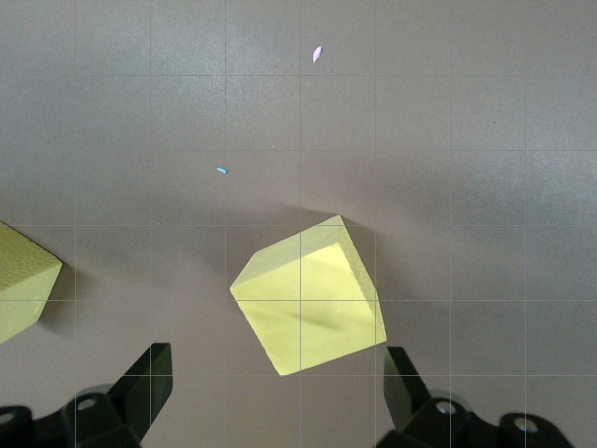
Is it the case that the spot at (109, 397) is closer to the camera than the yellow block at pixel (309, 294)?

yep

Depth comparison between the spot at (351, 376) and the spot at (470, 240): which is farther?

the spot at (351, 376)

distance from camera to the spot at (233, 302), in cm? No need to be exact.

around 26 cm

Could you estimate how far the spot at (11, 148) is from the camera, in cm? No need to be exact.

around 25 cm

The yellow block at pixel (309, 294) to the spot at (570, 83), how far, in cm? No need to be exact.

around 18 cm

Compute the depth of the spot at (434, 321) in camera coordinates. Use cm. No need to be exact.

around 24 cm

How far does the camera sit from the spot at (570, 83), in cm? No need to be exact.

around 20 cm

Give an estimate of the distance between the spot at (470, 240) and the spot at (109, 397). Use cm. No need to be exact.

around 21 cm

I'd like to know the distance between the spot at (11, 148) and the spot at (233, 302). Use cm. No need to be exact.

around 19 cm

